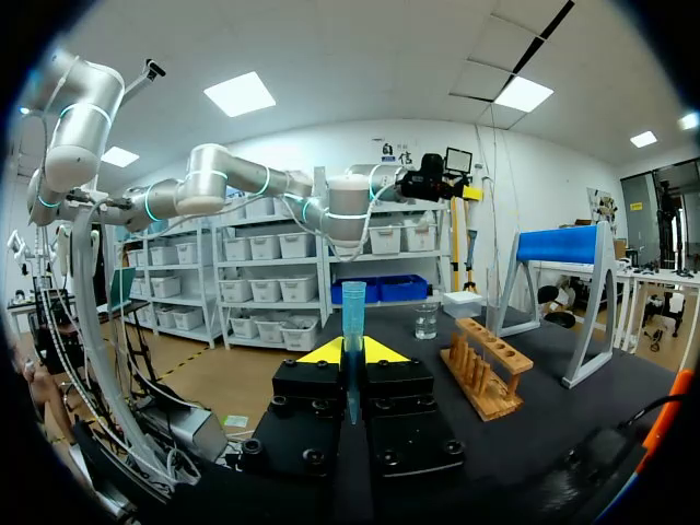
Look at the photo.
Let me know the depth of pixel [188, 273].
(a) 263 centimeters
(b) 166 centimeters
(a) 263 centimeters
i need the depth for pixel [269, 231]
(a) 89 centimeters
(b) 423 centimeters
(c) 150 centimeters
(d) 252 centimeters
(d) 252 centimeters
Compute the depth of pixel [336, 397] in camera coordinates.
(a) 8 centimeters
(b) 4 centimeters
(a) 8 centimeters
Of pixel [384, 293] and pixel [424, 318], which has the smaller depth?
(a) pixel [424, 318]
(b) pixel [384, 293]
(a) pixel [424, 318]
